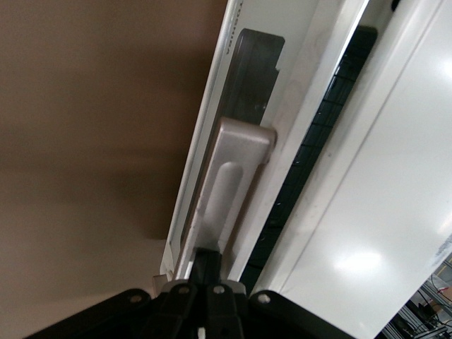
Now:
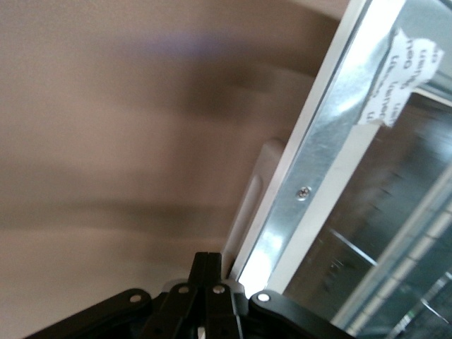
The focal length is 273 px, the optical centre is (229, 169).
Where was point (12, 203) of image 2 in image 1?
out of view
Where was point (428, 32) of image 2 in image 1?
out of view
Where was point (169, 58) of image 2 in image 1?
out of view
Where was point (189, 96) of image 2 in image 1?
out of view
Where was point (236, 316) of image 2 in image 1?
on the gripper
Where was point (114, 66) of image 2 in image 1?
out of view
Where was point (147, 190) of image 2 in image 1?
out of view
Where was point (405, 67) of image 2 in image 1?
out of view
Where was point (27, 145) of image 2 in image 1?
out of view
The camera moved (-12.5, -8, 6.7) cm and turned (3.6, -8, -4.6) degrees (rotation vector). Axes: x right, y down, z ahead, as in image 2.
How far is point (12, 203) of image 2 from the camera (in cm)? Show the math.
Same point in image 1: out of view, so can't triangulate
Depth: about 16.2 cm
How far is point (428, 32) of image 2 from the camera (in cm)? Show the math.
Same point in image 1: out of view, so can't triangulate
Depth: about 10.6 cm
